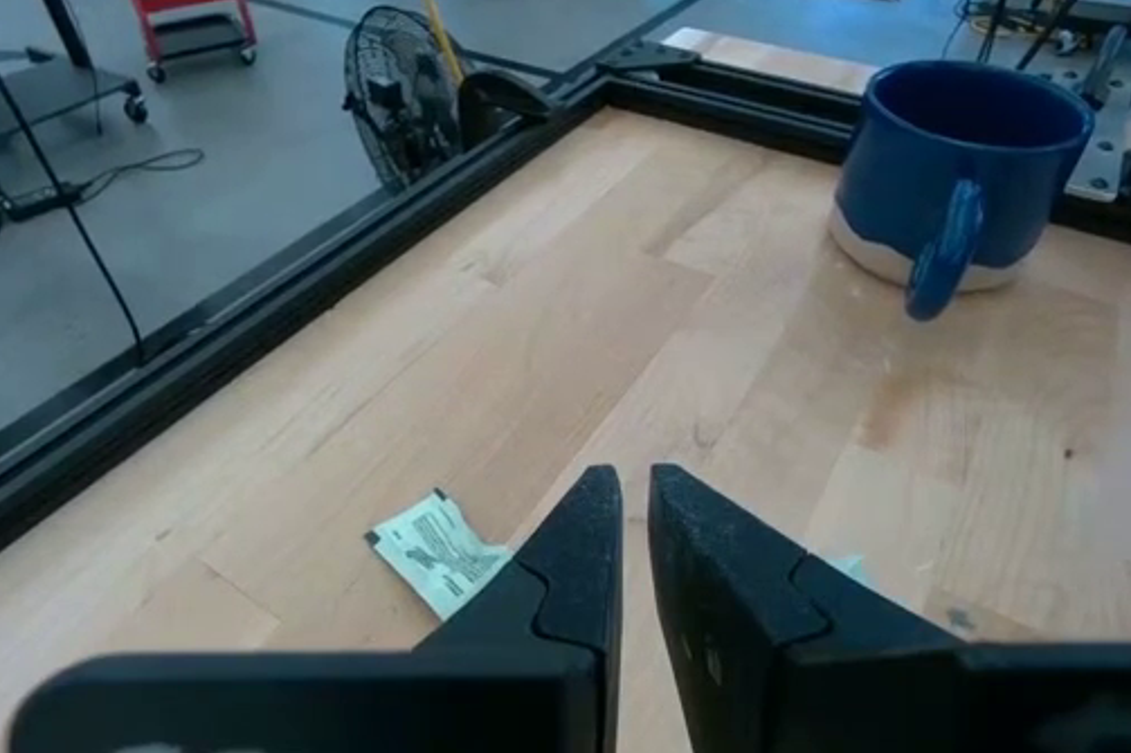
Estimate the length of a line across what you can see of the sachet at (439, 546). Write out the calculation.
Real span ~ 3.1 cm
Opposite edges: (405, 580), (465, 522)
Span in the image = sqrt((465 - 405)**2 + (580 - 522)**2) = 83 px
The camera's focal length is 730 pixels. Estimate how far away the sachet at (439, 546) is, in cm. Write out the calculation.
Depth = focal length * real span / span in the image = 730 * 3.1 / 83 = 27.3 cm
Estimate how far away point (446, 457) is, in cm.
30.5
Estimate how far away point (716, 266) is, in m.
0.40
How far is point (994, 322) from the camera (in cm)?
36.3
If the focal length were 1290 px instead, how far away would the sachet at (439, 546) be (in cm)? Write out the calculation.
Depth = focal length * real span / span in the image = 1290 * 3.1 / 83 = 48.2 cm
